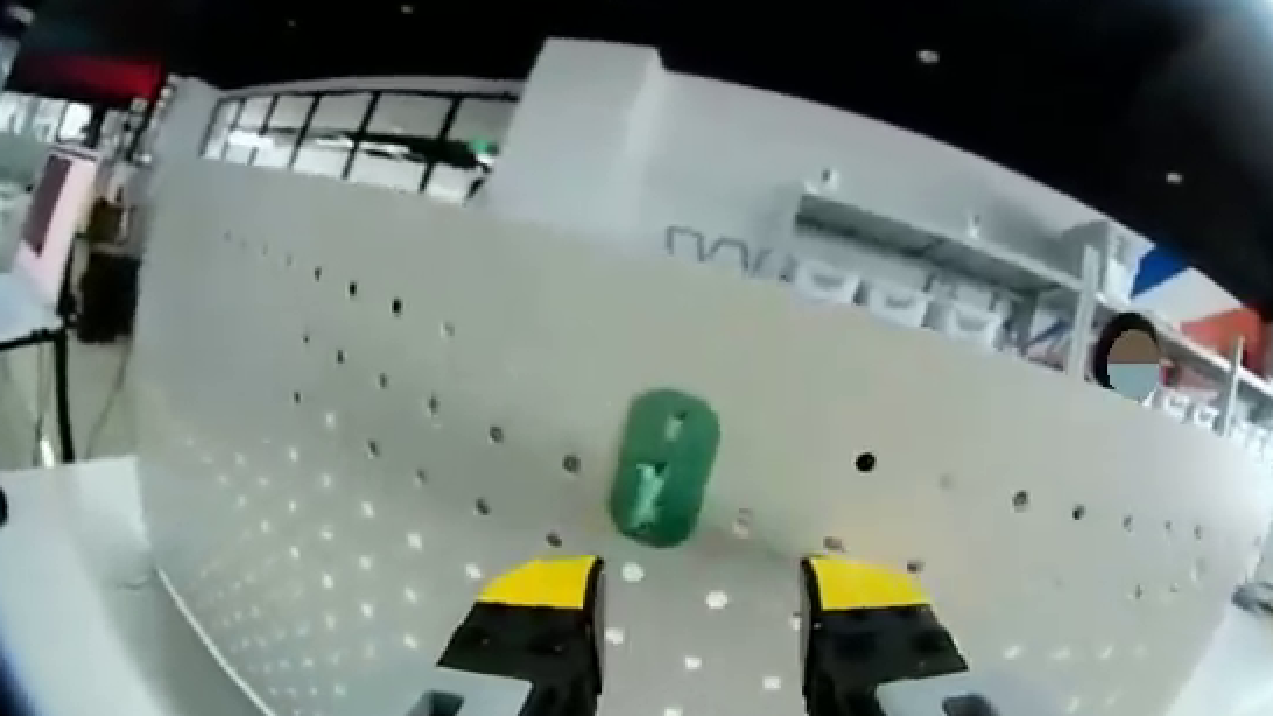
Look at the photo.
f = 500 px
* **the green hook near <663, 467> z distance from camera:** 13 centimeters.
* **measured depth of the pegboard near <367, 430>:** 14 centimeters.
